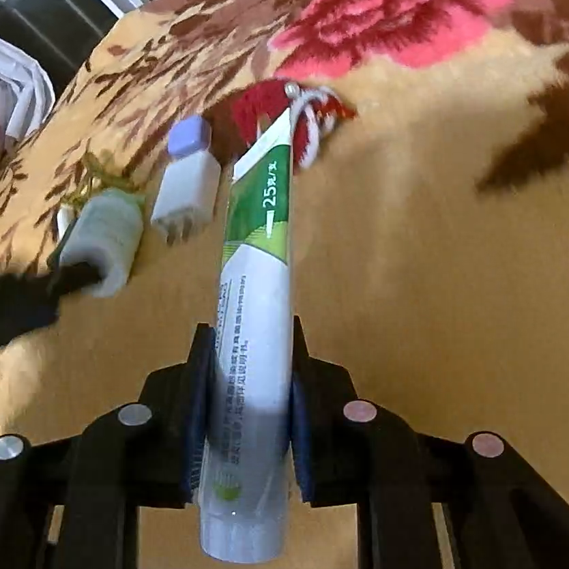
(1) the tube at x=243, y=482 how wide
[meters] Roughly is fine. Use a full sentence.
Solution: The tube at x=243, y=482 measures 0.02 m across.
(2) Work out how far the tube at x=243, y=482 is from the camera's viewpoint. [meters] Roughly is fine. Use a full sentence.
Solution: In this image, the depth of the tube at x=243, y=482 is roughly 0.09 m.
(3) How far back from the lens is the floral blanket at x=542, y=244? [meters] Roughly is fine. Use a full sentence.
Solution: The z-distance from the camera to the floral blanket at x=542, y=244 is 0.10 m.
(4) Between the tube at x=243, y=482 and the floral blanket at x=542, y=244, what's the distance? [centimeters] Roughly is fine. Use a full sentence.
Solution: Measured point to point, the tube at x=243, y=482 and the floral blanket at x=542, y=244 are 11 cm apart.
